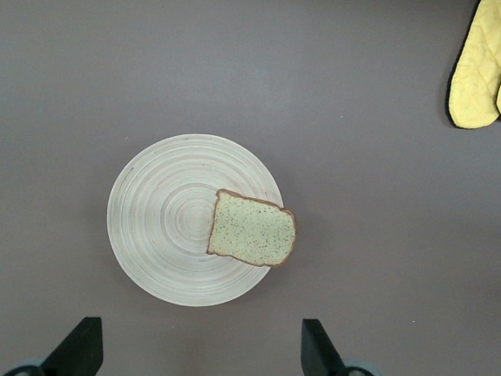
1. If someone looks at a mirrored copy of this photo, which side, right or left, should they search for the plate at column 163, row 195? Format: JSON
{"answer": "right"}
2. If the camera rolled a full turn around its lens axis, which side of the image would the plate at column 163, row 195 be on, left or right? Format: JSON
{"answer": "left"}
